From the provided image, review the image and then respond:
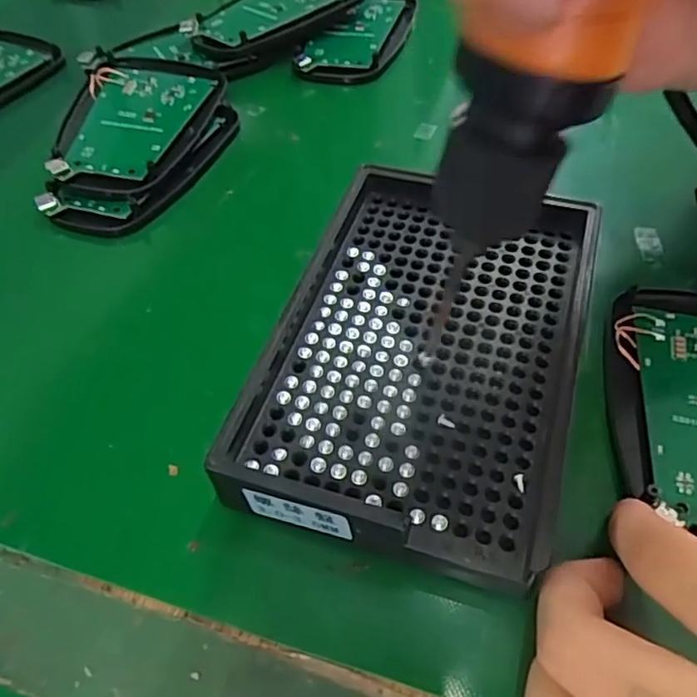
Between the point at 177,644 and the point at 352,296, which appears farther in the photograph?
the point at 352,296

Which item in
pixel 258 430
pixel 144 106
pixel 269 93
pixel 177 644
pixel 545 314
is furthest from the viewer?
pixel 269 93

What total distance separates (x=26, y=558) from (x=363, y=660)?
98mm

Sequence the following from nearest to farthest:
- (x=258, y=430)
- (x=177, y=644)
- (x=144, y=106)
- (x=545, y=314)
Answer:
(x=177, y=644) → (x=258, y=430) → (x=545, y=314) → (x=144, y=106)

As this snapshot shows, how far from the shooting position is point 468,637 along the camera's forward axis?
0.16m

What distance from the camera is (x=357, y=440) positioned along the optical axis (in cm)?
18.0

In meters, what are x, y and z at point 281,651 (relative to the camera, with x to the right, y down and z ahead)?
(-0.017, 0.078, 0.160)

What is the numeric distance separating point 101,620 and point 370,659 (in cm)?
7.2

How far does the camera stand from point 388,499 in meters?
0.17

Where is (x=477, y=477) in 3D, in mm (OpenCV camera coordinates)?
(35, 35, 171)

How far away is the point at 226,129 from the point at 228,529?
0.20 meters

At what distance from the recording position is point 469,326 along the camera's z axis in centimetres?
20.2

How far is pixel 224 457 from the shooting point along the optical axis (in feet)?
0.55

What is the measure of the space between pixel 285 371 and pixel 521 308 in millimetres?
80

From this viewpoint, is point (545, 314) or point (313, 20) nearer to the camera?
point (545, 314)

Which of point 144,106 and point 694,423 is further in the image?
point 144,106

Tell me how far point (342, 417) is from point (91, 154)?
0.17 meters

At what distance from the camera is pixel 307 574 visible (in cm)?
17.2

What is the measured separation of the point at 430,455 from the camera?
17.6 centimetres

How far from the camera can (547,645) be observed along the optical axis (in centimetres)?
13.2

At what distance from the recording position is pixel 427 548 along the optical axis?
0.16 meters

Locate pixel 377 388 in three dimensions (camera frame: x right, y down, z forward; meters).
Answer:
(0.009, 0.012, 0.190)

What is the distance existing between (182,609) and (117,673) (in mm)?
21
